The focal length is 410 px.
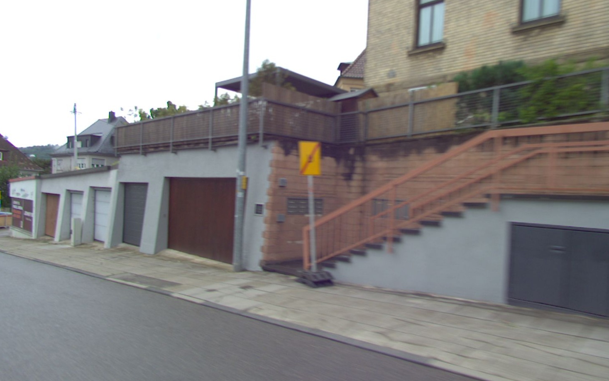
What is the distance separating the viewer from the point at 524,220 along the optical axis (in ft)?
18.3

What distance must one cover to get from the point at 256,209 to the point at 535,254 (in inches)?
238

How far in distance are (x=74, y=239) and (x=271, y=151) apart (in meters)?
14.5

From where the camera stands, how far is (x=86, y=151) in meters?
57.3

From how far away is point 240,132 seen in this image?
966cm

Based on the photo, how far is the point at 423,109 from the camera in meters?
9.97

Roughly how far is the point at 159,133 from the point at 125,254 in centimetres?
395

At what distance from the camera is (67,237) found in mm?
19859

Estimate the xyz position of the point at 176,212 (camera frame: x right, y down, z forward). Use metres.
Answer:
(-3.99, 0.68, 12.99)

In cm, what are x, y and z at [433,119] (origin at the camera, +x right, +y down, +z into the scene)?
(305, -164, 976)

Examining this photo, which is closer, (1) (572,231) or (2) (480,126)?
(1) (572,231)

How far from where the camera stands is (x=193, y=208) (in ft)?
40.6

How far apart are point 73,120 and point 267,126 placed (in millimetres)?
29765

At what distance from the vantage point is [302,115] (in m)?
10.6

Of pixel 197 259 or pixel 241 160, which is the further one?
pixel 197 259

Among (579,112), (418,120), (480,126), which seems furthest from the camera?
(418,120)

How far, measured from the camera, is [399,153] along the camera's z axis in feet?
33.0

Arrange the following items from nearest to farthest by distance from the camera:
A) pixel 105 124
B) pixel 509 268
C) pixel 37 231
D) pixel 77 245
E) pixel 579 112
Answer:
pixel 509 268, pixel 579 112, pixel 77 245, pixel 37 231, pixel 105 124

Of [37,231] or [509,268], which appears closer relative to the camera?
[509,268]

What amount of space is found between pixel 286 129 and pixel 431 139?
3.45 m

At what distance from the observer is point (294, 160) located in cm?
988

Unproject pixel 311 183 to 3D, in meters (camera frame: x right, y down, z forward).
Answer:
(0.16, -0.18, 10.26)

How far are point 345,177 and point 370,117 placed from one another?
1.70 metres
